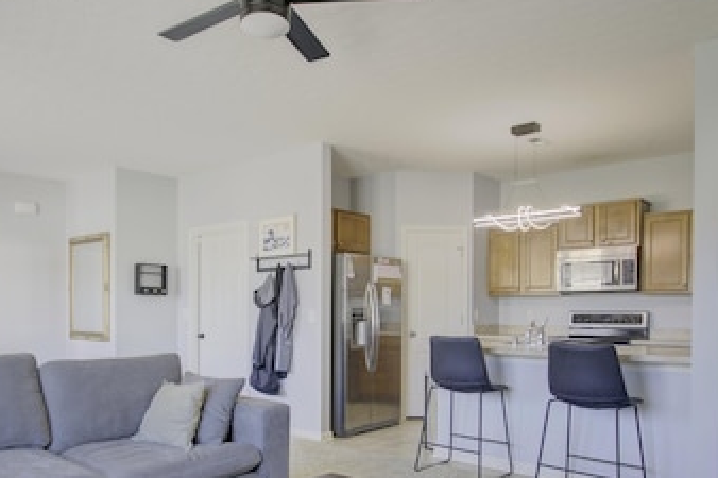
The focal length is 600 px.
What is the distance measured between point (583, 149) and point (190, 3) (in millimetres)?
4259

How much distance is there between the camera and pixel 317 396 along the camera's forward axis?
537 cm

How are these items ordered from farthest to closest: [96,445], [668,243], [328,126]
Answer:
[668,243] > [328,126] > [96,445]

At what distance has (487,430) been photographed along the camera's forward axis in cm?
449

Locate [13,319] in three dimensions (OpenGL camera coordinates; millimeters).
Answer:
(-3882, -912, -6403)

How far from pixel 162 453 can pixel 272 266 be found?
10.4 feet

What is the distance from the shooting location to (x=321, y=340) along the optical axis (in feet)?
17.7

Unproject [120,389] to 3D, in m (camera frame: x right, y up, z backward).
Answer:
(-1.35, -0.85, -3.19)

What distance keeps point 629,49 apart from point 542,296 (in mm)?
3574

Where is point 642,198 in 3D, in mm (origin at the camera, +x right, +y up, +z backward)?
(2901, 370, -6494)

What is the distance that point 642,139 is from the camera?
5762mm

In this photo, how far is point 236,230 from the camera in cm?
626

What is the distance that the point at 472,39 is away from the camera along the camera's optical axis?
361cm

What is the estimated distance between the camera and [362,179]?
712cm

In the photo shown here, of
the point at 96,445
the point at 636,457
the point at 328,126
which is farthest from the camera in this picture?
the point at 328,126

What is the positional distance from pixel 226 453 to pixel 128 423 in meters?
0.64

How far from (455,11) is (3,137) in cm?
419

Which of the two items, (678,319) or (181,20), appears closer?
(181,20)

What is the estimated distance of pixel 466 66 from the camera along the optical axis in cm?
400

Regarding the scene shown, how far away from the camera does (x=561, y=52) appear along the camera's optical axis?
151 inches

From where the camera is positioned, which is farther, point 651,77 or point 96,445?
point 651,77

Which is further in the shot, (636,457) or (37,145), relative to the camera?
(37,145)

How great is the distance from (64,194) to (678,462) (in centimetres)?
675
